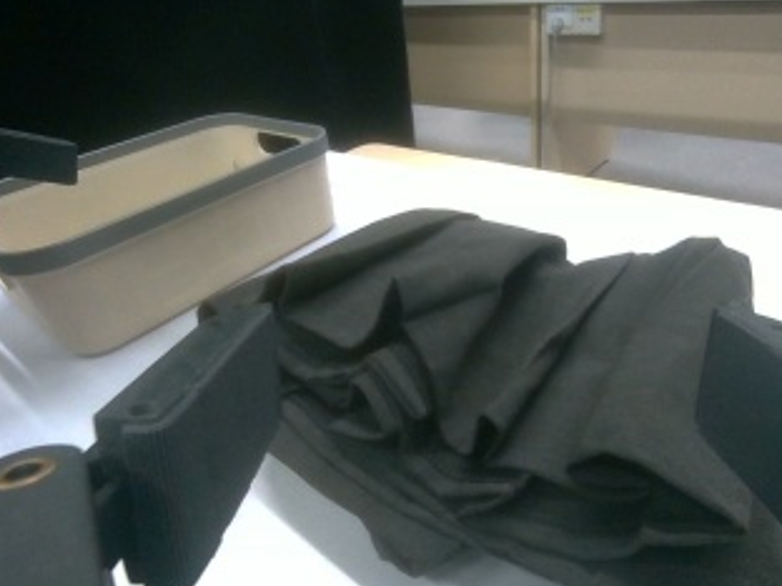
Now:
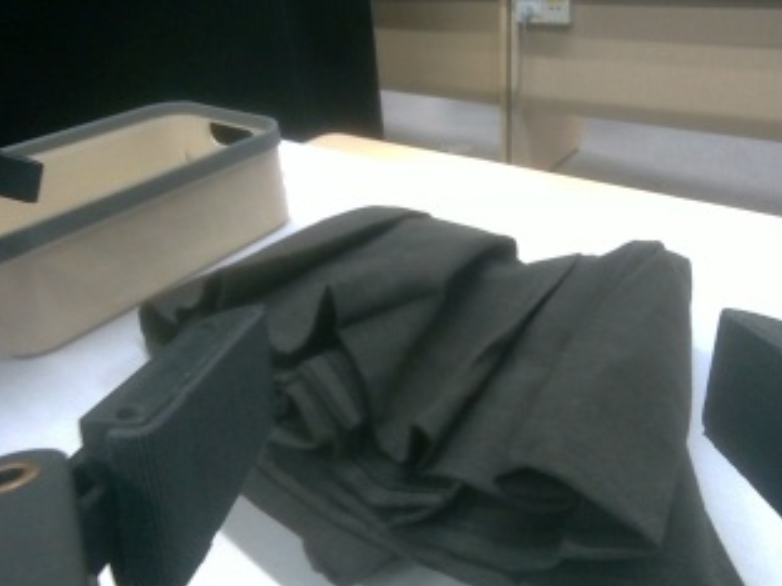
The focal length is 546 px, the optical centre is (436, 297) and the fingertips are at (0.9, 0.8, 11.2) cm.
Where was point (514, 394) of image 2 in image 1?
[577, 387]
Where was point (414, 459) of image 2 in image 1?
[480, 451]
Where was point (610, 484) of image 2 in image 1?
[691, 470]
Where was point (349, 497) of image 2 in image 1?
[416, 487]
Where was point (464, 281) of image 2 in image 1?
[518, 280]
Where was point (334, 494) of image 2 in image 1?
[401, 485]
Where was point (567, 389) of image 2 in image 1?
[637, 379]
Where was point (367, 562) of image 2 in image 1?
[436, 551]
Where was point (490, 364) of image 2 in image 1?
[550, 359]
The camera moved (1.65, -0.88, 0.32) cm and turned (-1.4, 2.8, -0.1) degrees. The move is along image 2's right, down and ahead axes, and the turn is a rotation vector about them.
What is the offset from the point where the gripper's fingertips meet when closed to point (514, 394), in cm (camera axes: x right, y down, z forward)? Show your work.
Match in image 1: (577, 387)
Lens distortion: small
With the camera's turn undone = (577, 387) rotated by (1.4, -2.8, 0.1) degrees = (548, 373)
Parallax in x = 548 - 514 = 34 px
Pixels from centre = 548 - 436 = 112 px
Depth = (focal length * move right - pixels from centre * move ahead) / parallax = (546 * 1.65 - 112 * 0.32) / 34 = (900.9 - 35.84) / 34 = 865.06 / 34 = 25.4 cm
Right of the camera = (x - centre x) * depth / focal length = (514 - 436) * 25.4 / 546 = 3.6 cm
Down from the camera = (y - centre y) * depth / focal length = (394 - 297) * 25.4 / 546 = 4.5 cm
Offset = (right, down, depth) - fingertips = (3.6, 4.5, 25.4) - (0.9, 0.8, 11.2) = (2.7, 3.7, 14.2) cm
Is that point where the fingertips would close? no
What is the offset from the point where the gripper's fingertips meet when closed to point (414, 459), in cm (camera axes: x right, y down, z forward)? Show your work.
Match in image 1: (480, 451)
Lens distortion: small
With the camera's turn undone = (480, 451) rotated by (1.4, -2.8, 0.1) degrees = (453, 436)
Parallax in x = 453 - 414 = 39 px
Pixels from centre = 453 - 436 = 17 px
Depth = (focal length * move right - pixels from centre * move ahead) / parallax = (546 * 1.65 - 17 * 0.32) / 39 = (900.9 - 5.44) / 39 = 895.46 / 39 = 23.0 cm
Right of the camera = (x - centre x) * depth / focal length = (414 - 436) * 23.0 / 546 = -0.9 cm
Down from the camera = (y - centre y) * depth / focal length = (459 - 297) * 23.0 / 546 = 6.8 cm
Offset = (right, down, depth) - fingertips = (-0.9, 6.8, 23.0) - (0.9, 0.8, 11.2) = (-1.8, 6.0, 11.8) cm
Is that point where the fingertips would close? no
